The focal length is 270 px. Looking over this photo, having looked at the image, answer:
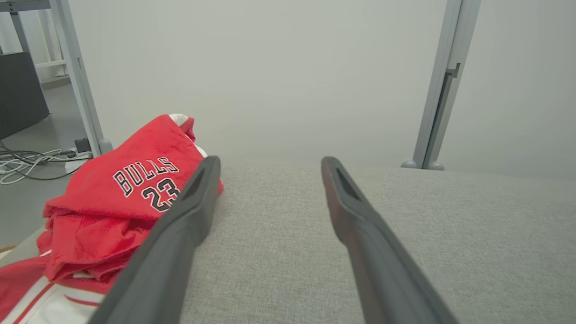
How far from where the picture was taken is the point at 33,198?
38.18 inches

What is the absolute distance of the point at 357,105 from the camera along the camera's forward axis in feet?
2.25

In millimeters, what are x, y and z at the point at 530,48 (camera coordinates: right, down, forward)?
(546, -254, 570)

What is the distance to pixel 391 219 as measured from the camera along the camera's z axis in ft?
1.05

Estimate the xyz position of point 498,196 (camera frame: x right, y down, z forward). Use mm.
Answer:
(293, 48, 372)

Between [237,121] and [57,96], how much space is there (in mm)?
2438

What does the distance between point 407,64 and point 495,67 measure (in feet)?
0.65

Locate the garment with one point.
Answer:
(112, 213)

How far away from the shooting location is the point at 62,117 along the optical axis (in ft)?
5.68

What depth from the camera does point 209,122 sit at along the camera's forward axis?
77.2 centimetres

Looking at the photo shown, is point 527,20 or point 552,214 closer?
point 552,214

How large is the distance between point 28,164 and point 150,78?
95.4cm

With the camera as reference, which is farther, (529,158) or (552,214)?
(529,158)

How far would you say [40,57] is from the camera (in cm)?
236.1

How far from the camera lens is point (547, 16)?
53.5 cm

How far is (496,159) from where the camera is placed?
0.70m

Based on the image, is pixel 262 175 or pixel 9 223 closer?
pixel 262 175

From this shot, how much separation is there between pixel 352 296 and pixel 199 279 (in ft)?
0.45
